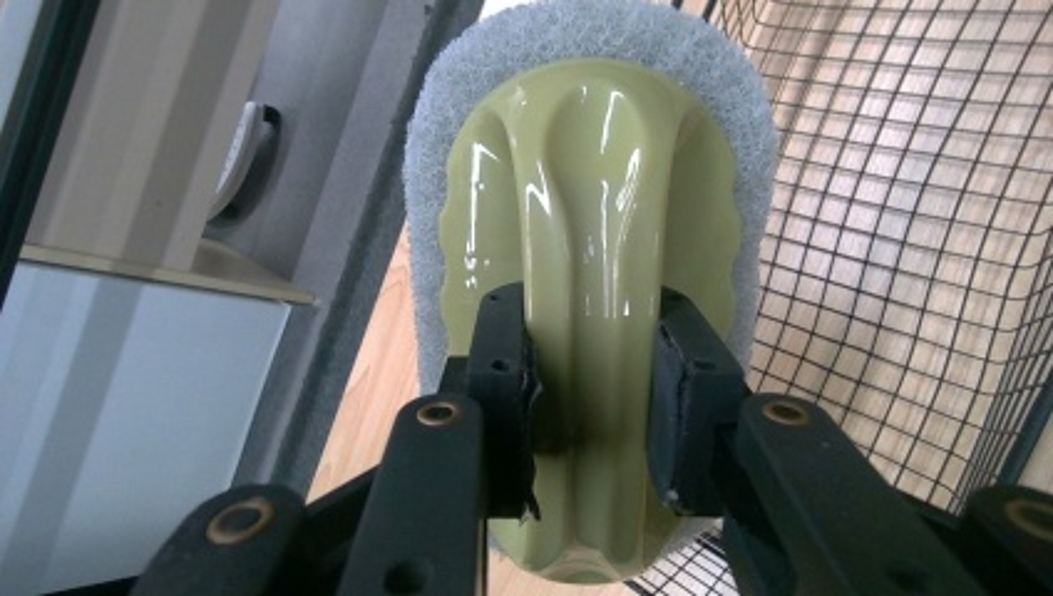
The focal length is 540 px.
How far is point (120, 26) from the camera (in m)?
0.98
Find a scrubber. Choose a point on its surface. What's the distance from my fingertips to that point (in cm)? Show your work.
Where the fingertips would meet: pixel (572, 334), depth ≈ 11.4 cm
Scrubber: pixel (589, 145), depth ≈ 8.6 cm
Ahead = object depth − fingertip depth = 8.6 − 11.4 = -2.8 cm
Right of the fingertips ≈ 0.0 cm
Down from the fingertips ≈ -3.2 cm
Straight-line distance = √(ahead² + right² + down²) = √((-2.8)² + 0.0² + (-3.2)²) = 4.3 cm
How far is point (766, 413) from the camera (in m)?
0.07
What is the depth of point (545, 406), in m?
0.09
